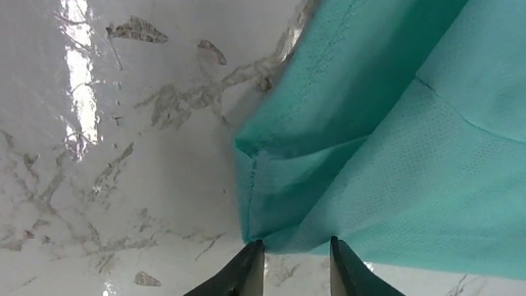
Would moving the gripper 60 mm in its pointing direction leave it still before the teal cloth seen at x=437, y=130?
Nope
What direction, left or right, puts the gripper in line with the teal cloth?
The answer is right.
